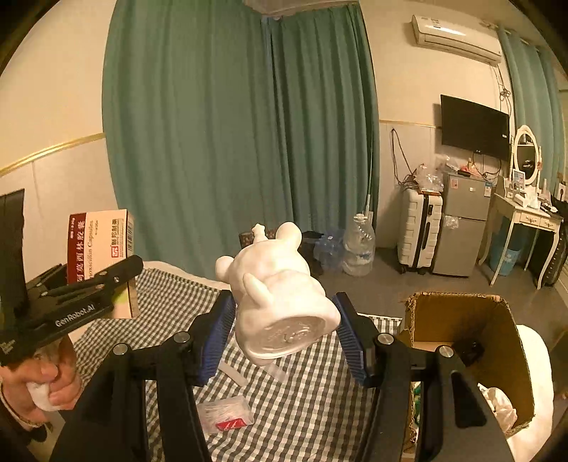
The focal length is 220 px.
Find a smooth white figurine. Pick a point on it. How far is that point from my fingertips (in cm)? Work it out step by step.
Where the fingertips would meet: at (285, 298), depth ≈ 12.9 cm
Smooth white figurine: at (277, 288), depth ≈ 8.2 cm
Ahead = object depth - fingertip depth = 8.2 - 12.9 = -4.7 cm
Right of the fingertips ≈ -0.3 cm
Down from the fingertips ≈ -1.7 cm
Total distance = √(ahead² + right² + down²) = √((-4.7)² + (-0.3)² + (-1.7)²) = 5.0 cm
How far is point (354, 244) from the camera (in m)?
1.480
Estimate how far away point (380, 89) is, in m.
1.389
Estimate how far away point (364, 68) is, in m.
1.353
